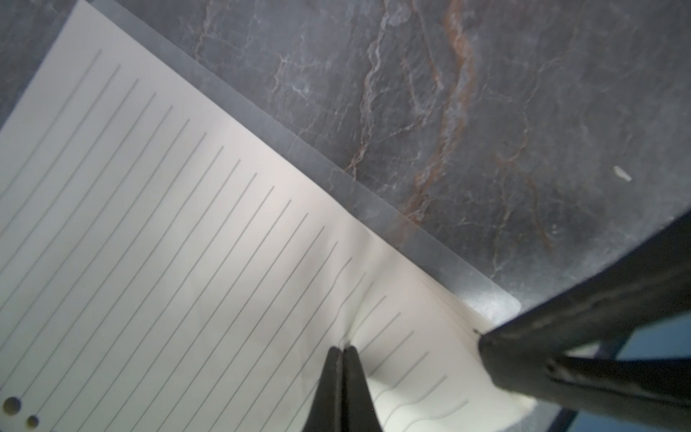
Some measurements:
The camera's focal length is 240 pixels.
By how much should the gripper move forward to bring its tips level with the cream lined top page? roughly 0.6 inches
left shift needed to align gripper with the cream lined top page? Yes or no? yes
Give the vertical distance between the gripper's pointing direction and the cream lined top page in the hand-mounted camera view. up: 1.0 inches
